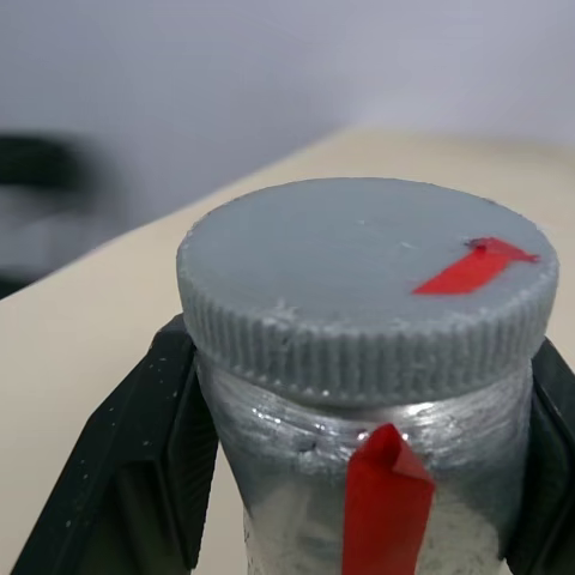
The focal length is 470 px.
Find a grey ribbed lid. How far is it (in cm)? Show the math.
Pixel: (300, 274)
Opposite edges: (180, 292), (554, 292)
Size in the image = 554 - 180 = 374 px
Actual size ~ 4.7 cm
Distance = focal length * actual size / size in the image = 470 * 4.7 / 374 = 5.9 cm
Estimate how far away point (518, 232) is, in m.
0.066
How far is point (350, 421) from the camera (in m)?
0.055
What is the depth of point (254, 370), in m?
0.056
